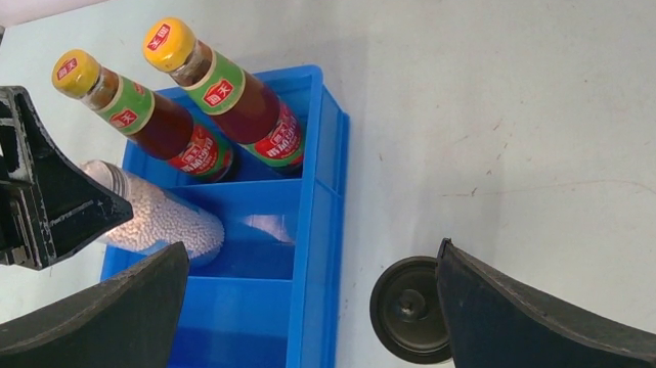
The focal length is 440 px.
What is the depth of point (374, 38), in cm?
44.3
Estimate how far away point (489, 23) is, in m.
0.399
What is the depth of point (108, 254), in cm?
38.9
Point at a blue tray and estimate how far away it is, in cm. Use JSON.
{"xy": [261, 330], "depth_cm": 40.1}
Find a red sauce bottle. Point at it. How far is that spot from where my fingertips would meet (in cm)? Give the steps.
Where the fingertips would meet: pixel (309, 255), depth ≈ 14.9 cm
Red sauce bottle: pixel (156, 123), depth ≈ 35.4 cm
Ahead = object depth - fingertip depth = 35.4 - 14.9 = 20.5 cm
Right of the fingertips ≈ -12.6 cm
Down from the fingertips ≈ -8.3 cm
Total distance = √(ahead² + right² + down²) = √(20.5² + (-12.6)² + (-8.3)²) = 25.5 cm
